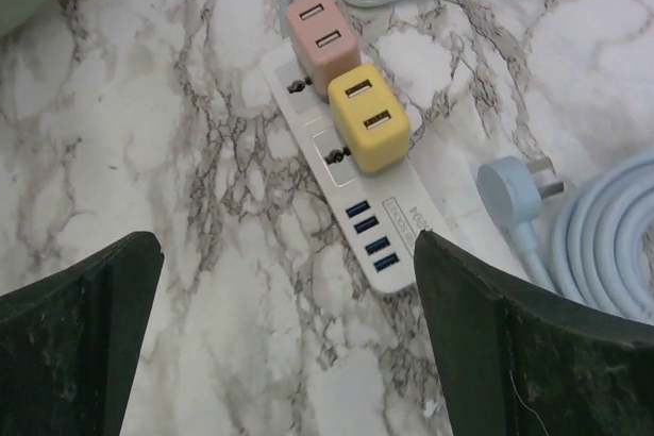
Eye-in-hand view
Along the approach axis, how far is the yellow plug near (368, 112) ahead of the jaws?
3 in.
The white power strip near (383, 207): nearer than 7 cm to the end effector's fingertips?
No.
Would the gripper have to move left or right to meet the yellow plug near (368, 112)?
Right.
